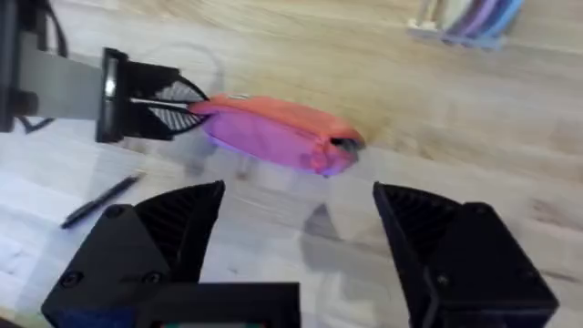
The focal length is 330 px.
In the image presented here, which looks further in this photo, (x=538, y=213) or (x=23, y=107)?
(x=538, y=213)

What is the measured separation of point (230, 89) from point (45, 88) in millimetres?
252

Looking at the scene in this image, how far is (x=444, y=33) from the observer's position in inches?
17.90

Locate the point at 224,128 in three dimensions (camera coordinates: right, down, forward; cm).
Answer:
(-9.0, -4.0, 42.4)

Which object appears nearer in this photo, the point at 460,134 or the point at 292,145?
the point at 292,145

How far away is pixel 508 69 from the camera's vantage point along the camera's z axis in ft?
1.449

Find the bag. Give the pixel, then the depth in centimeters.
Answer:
(272, 132), 39.5 centimeters

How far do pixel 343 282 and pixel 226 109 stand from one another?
10.33 inches

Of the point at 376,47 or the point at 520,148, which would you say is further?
the point at 376,47

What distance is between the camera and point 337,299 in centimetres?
42.0

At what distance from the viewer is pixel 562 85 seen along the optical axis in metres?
0.425

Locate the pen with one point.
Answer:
(100,200)

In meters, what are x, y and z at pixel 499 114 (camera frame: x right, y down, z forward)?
(0.265, -0.058, 0.432)

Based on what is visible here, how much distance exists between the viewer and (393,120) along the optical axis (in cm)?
45.5

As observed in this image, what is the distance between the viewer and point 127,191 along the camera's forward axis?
50.3 cm

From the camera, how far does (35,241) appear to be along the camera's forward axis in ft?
1.680

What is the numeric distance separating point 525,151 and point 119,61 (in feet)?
1.608

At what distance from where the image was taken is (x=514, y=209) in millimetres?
406

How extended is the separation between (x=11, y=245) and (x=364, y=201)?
0.545m
